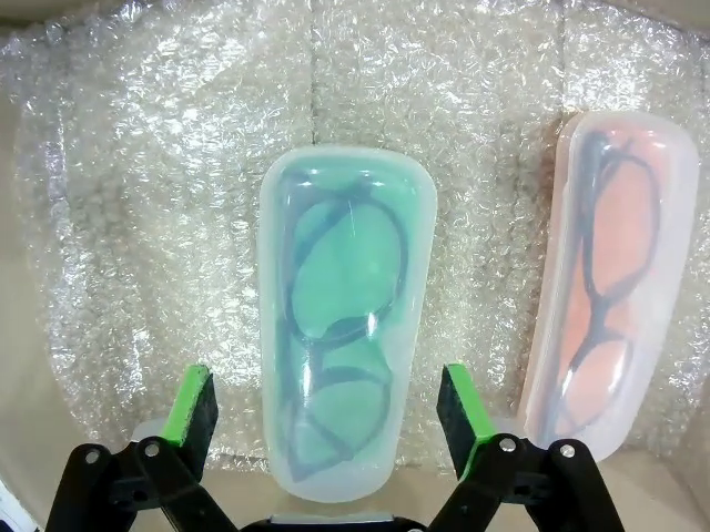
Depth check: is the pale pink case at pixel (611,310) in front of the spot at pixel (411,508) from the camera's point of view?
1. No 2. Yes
2
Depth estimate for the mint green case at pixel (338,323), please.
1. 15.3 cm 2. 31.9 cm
1
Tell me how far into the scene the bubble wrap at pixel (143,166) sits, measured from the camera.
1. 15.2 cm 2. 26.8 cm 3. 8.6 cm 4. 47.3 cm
1
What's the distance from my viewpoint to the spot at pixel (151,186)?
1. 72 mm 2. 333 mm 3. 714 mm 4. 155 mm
4
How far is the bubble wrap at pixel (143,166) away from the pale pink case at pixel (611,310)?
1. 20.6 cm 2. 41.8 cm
1
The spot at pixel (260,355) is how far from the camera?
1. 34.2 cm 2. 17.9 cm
2
